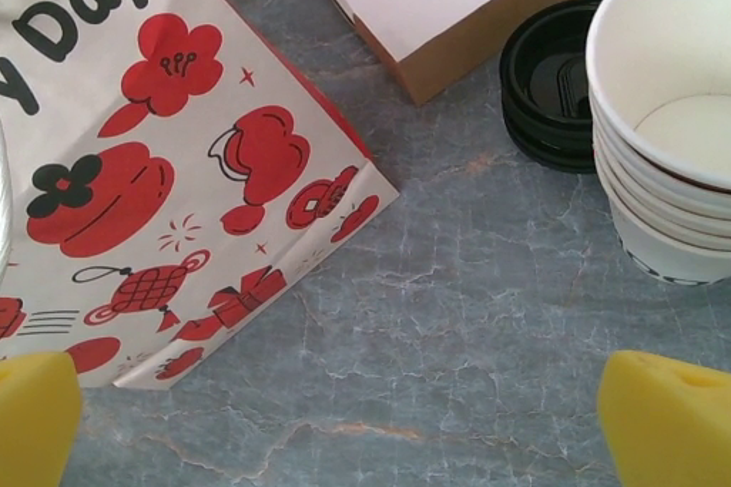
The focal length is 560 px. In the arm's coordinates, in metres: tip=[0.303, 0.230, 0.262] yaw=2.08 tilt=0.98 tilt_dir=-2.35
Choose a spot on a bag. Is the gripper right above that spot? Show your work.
Bag: pixel (185, 178)
Where the gripper would land: (515, 423)
Offset right in the picture ≈ -0.108 m
Offset up in the picture ≈ 0.096 m
Picture right, in the arm's axes = (cos(yaw), sin(yaw)) = (cos(2.08), sin(2.08)) = (-0.487, 0.873)
Picture up, in the arm's axes = (-sin(yaw), cos(yaw)) = (-0.873, -0.487)
Move = offset right × picture right + offset up × picture up = -0.108 × (-0.487, 0.873) + 0.096 × (-0.873, -0.487) = (-0.031, -0.141) m
New position = tip + move = (0.303, 0.230) + (-0.031, -0.141) = (0.272, 0.089) m
Length of the move = √((-0.031)² + (-0.141)²) = 0.144 m
Lined up (within 0.02 m)? 0.144 ≥ 0.02, so no
